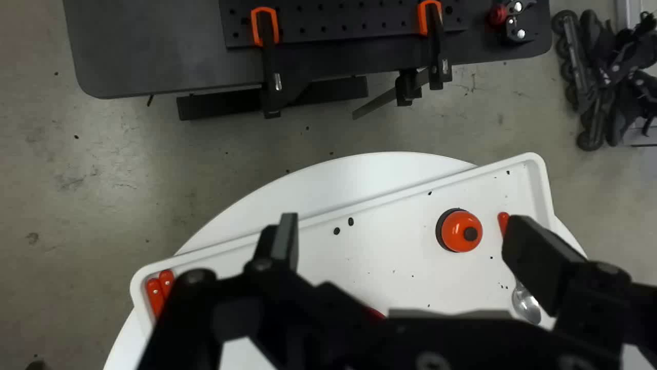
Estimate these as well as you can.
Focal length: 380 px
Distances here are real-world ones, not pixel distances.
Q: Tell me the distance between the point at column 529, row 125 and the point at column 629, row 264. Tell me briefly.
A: Just about 83 cm.
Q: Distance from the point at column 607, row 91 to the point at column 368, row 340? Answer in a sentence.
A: It's about 186 cm.
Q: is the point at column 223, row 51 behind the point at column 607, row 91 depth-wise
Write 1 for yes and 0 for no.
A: 0
